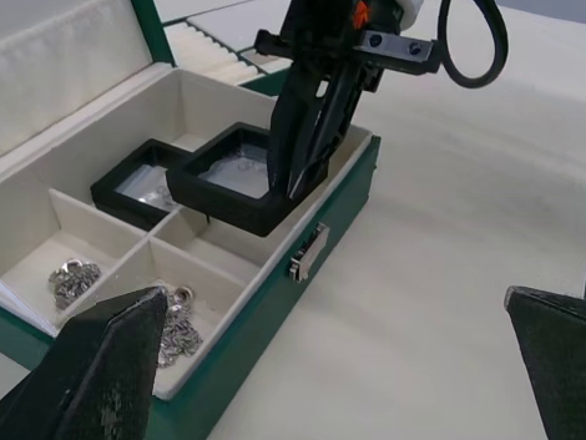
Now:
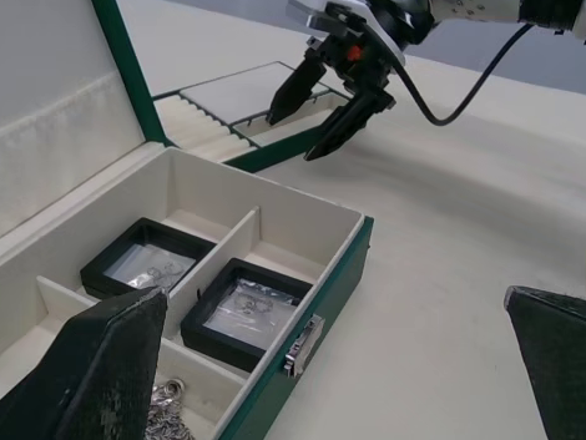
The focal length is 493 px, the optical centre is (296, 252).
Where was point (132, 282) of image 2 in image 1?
[142, 199]
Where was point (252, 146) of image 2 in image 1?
[260, 73]
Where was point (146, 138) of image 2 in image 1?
[153, 59]
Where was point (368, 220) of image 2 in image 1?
[375, 138]
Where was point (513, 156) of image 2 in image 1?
[524, 89]
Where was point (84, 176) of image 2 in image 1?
[92, 93]
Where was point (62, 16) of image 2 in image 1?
out of view
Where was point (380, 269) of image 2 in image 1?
[386, 194]
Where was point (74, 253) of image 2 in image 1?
[84, 168]
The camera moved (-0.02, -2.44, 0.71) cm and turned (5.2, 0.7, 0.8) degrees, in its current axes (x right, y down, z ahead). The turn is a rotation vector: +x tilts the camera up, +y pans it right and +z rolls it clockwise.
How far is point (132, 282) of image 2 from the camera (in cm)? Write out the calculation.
Match in image 1: (142, 199)
Lens distortion: small
Without the rotation = (142, 199) rotated by (-5.2, -0.7, -0.8) degrees = (136, 246)
Parallax in y = 246 − 282 = -36 px
Pixels from centre = 246 − 252 = -6 px
Depth = (focal length × move down − pixels from centre × move ahead) / parallax = (493 × (-2.44) − (-6) × 0.71) / (-36) = (-1202.92 − (-4.26)) / (-36) = -1198.66 / (-36) = 33.3 cm
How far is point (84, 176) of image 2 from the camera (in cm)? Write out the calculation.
Match in image 1: (92, 93)
Lens distortion: small
Without the rotation = (92, 93) rotated by (-5.2, -0.7, -0.8) degrees = (88, 143)
Parallax in y = 143 − 176 = -33 px
Pixels from centre = 143 − 252 = -109 px
Depth = (focal length × move down − pixels from centre × move ahead) / parallax = (493 × (-2.44) − (-109) × 0.71) / (-33) = (-1202.92 − (-77.39)) / (-33) = -1125.53 / (-33) = 34.1 cm
